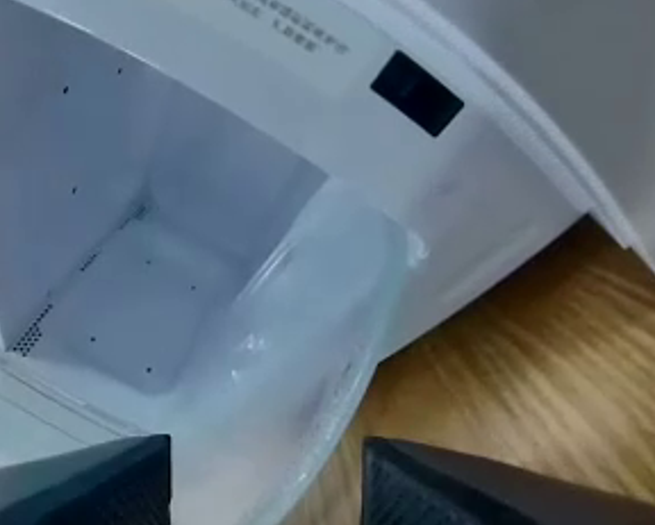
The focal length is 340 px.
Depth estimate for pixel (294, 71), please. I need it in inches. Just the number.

3.2

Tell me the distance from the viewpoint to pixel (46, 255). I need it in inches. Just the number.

8.9

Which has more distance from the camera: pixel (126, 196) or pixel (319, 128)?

pixel (126, 196)

